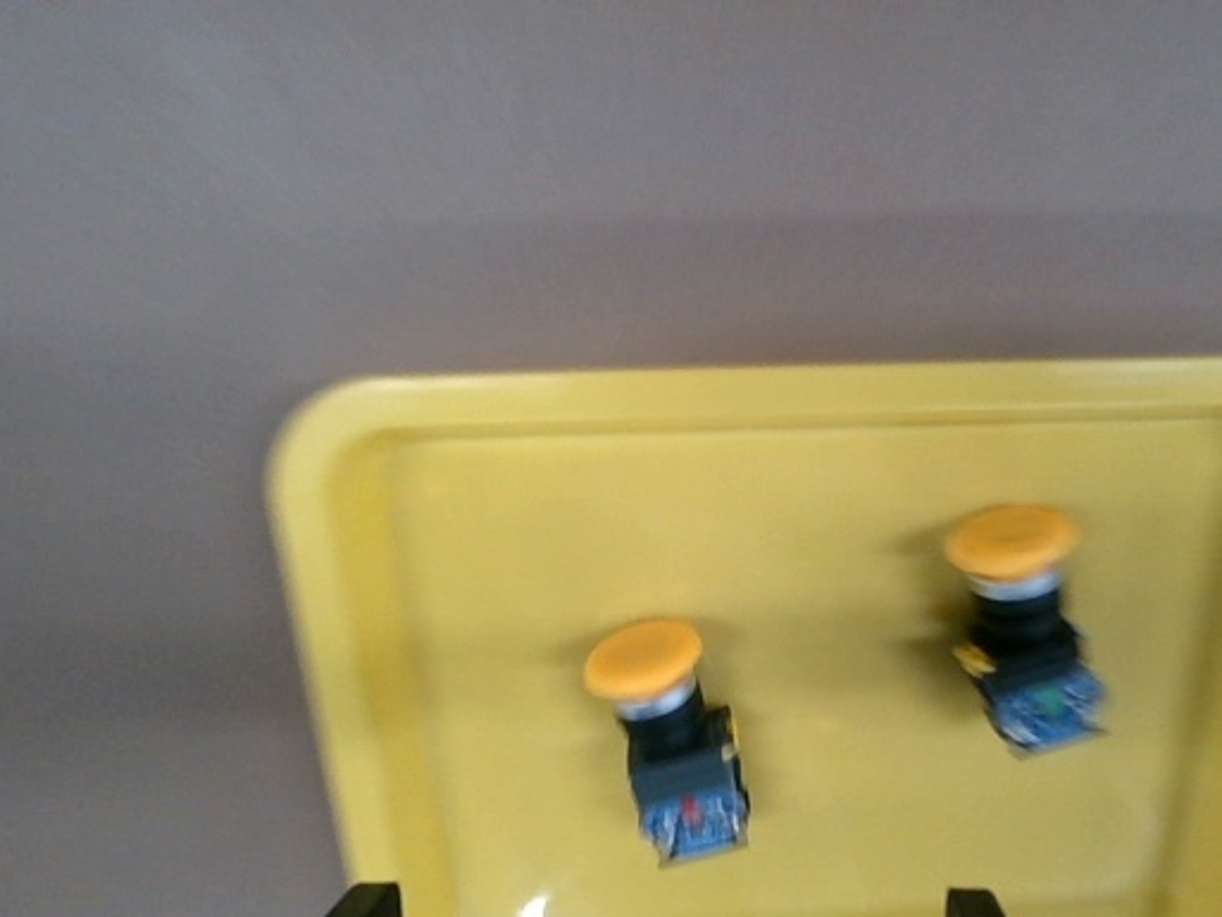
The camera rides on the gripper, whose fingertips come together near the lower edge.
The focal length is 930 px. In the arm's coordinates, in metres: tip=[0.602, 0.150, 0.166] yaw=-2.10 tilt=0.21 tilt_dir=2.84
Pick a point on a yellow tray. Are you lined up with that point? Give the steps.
Yellow tray: pixel (337, 596)
Spot straight below the gripper: (687, 596)
Gap right in the picture: about -0.109 m
Gap up in the picture: about 0.014 m
Picture right, in the arm's axes = (cos(yaw), sin(yaw)) = (cos(-2.10), sin(-2.10)) = (-0.505, -0.863)
Picture up, in the arm's axes = (-sin(yaw), cos(yaw)) = (0.863, -0.505)
Move = gap right * picture right + gap up * picture up = -0.109 * (-0.505, -0.863) + 0.014 * (0.863, -0.505) = (0.067, 0.087) m
Target = tip + move = (0.602, 0.150) + (0.067, 0.087) = (0.669, 0.237) m
Length of the move = sqrt(0.067^2 + 0.087^2) = 0.110 m
Lined up (within 0.02 m)? 0.110 >= 0.02, so no
